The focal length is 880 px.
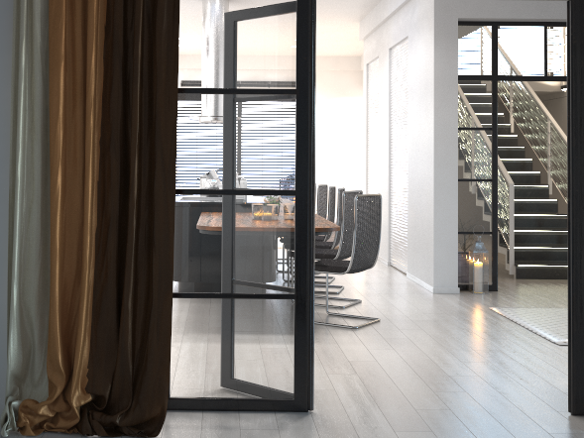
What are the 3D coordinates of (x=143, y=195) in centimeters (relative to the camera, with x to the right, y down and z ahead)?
(-70, -11, 410)

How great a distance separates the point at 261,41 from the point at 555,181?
7803 millimetres

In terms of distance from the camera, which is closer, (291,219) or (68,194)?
(68,194)

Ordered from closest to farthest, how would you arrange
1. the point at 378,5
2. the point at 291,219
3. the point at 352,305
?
the point at 291,219 → the point at 352,305 → the point at 378,5

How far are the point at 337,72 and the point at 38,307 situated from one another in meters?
13.4

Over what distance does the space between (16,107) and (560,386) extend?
3.38m

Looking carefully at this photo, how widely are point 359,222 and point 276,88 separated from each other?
2574 millimetres

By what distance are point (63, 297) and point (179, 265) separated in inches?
25.0

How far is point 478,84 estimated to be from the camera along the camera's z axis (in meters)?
8.95

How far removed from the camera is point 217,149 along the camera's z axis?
14.6 ft

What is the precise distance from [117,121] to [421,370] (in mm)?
2577

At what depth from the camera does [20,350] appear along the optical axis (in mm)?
4099

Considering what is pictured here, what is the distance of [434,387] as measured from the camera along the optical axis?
513 cm

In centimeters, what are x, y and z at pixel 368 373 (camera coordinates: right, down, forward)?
(45, 91, 543)

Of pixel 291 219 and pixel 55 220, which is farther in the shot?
pixel 291 219

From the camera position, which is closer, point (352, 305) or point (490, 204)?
point (352, 305)

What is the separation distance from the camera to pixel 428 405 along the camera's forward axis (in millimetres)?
4749

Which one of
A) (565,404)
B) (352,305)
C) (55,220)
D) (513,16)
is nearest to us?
(55,220)

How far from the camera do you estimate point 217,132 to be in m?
4.43

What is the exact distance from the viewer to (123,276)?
4142 millimetres

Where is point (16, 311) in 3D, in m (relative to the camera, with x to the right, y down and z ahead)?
(-1.28, 0.43, 4.06)

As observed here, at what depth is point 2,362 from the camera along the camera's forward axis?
420cm

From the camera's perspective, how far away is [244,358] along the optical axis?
451cm
